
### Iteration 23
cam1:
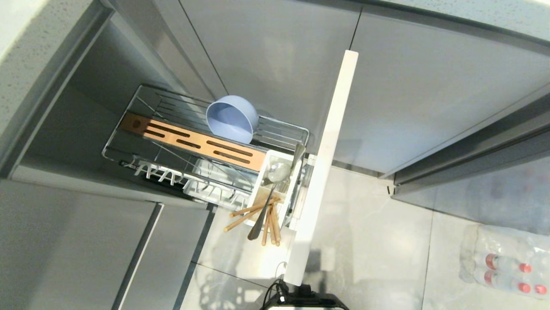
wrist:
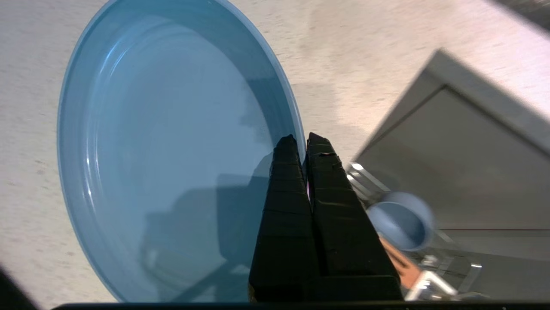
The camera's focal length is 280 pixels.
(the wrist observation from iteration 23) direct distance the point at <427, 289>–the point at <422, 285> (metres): 0.010

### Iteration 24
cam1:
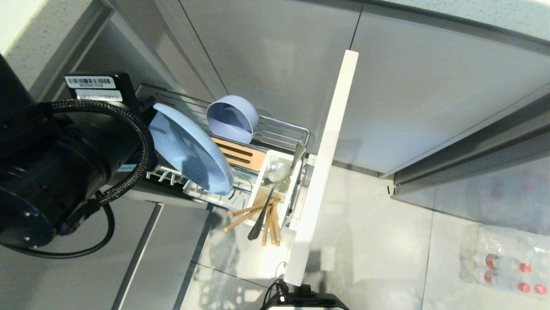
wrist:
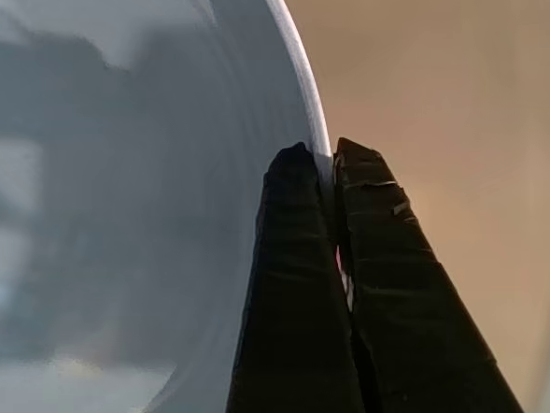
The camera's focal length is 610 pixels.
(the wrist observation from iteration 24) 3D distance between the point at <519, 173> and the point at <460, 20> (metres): 0.077
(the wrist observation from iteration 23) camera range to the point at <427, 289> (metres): 0.489
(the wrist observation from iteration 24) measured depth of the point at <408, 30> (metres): 0.299
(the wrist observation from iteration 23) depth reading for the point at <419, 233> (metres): 0.472
